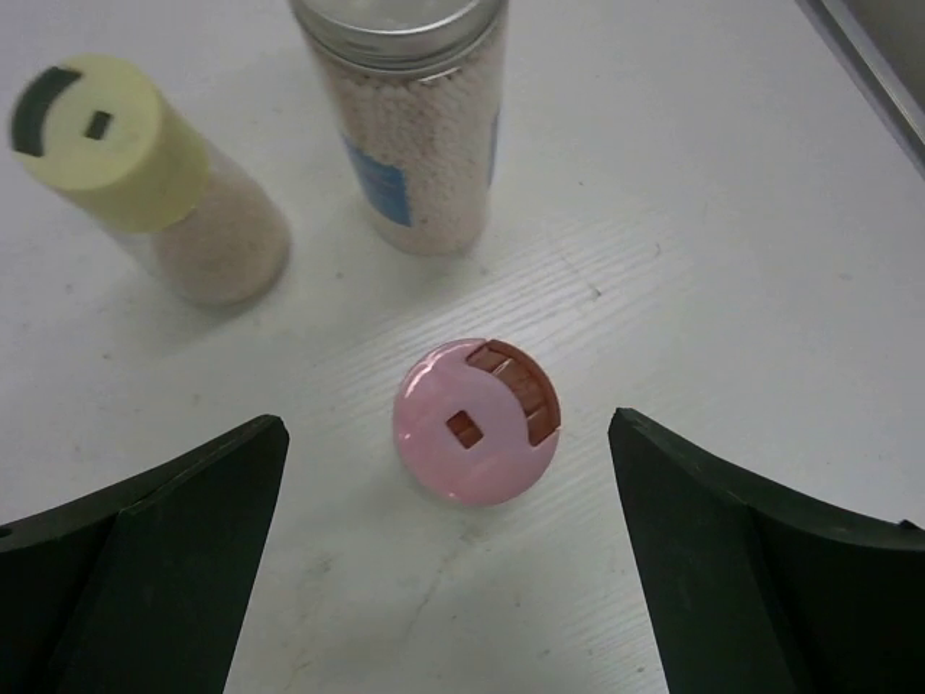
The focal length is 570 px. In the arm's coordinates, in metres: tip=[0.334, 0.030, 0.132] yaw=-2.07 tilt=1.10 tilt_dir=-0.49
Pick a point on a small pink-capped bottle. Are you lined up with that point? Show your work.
Small pink-capped bottle: pixel (479, 422)
Going straight down, the gripper lands at: (447, 427)
Gap right in the image ≈ 0.008 m
Gap up in the image ≈ 0.001 m
Image right, in the arm's axes = (cos(yaw), sin(yaw)) = (cos(-2.07), sin(-2.07)) = (-0.479, -0.878)
Image up, in the arm's axes = (-sin(yaw), cos(yaw)) = (0.878, -0.479)
Move = gap right * image right + gap up * image up = 0.008 * (-0.479, -0.878) + 0.001 * (0.878, -0.479) = (-0.003, -0.008) m
Target = tip + move = (0.334, 0.030) + (-0.003, -0.008) = (0.331, 0.022) m
Distance to move = sqrt((-0.003)^2 + (-0.008)^2) = 0.009 m
Lined up (within 0.02 m)? 0.009 < 0.02, so yes
